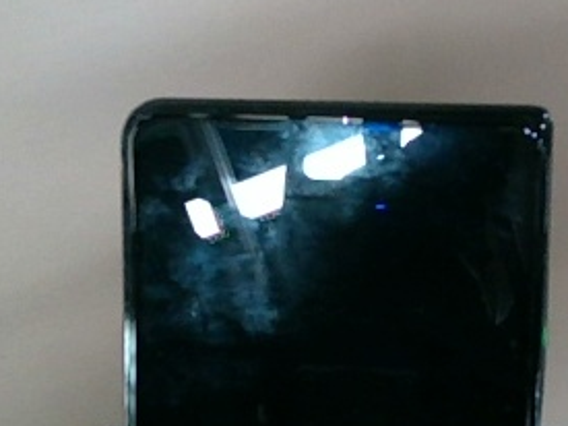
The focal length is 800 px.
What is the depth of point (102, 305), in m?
0.337
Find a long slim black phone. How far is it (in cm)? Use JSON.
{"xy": [337, 261], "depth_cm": 13.1}
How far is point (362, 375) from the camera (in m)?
0.132
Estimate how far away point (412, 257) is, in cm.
13.1
